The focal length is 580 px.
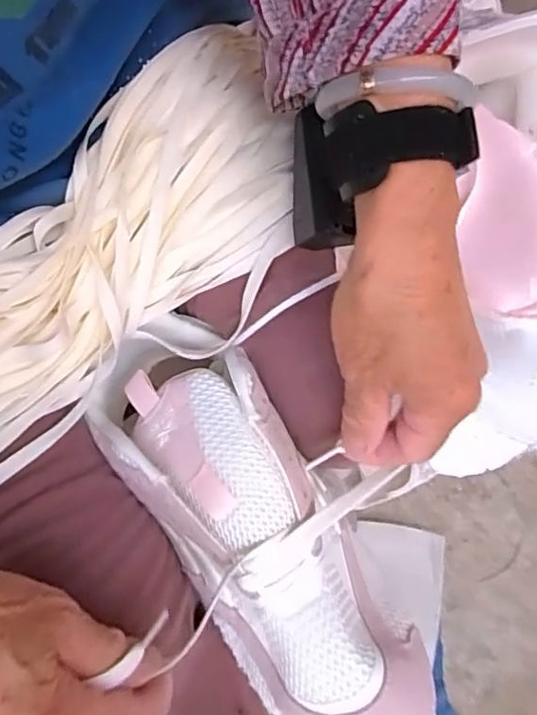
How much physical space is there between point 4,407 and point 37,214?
10.3 cm

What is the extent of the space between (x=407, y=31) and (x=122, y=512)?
0.269m

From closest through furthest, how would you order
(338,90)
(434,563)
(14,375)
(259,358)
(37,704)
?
(37,704) < (338,90) < (14,375) < (259,358) < (434,563)

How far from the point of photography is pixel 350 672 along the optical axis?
283mm

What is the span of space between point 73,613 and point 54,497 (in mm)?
75

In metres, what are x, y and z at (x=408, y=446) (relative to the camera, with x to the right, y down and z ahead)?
(0.063, 0.039, 0.284)

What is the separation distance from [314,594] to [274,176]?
21.4 cm

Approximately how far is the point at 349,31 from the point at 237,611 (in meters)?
0.286

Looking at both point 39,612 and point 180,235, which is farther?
point 180,235

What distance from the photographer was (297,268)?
316mm

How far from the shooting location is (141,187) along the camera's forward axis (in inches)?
11.86

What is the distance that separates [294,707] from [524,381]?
0.615 feet

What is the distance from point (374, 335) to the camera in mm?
248

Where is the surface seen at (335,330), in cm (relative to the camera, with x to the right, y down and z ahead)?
(2.9, -1.4, 26.3)

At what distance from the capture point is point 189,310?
357 millimetres

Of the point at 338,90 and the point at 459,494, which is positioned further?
the point at 459,494

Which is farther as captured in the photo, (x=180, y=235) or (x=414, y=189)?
(x=180, y=235)

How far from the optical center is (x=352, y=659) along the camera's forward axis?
285 mm

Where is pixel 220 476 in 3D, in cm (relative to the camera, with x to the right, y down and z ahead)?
(-2.6, 5.7, 29.8)

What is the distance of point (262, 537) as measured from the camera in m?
0.294

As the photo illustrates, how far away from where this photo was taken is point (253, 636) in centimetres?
31.7

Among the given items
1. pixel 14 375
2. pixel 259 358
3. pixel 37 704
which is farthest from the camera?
pixel 259 358

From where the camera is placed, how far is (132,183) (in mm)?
301
